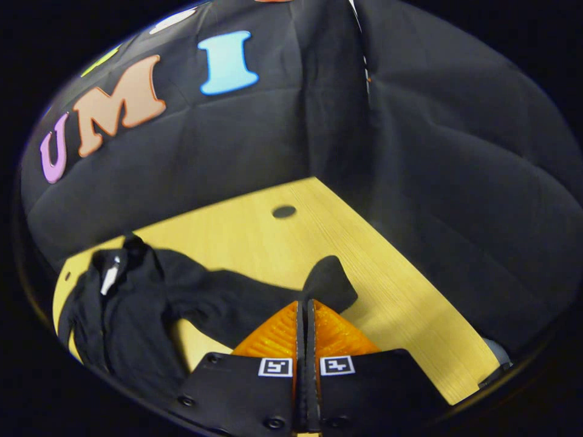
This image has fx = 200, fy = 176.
How far apart, point to point, are the surface at (223, 257) and the yellow wooden table at (402, 292)? I need it in mm. Number only.
268
What's the straight distance from the surface at (362, 273) over to the surface at (427, 111)? I need it in mm. Number only.
545
Could you estimate how far the surface at (421, 182) is from the camera? I need it in mm. Number only.
500
What's the depth to the yellow wooden table at (402, 292)? I need it in mm. Number only.
198
Quick one: the surface at (223, 257) or the surface at (166, 179), which is farther out from the camera?
surface at (166, 179)
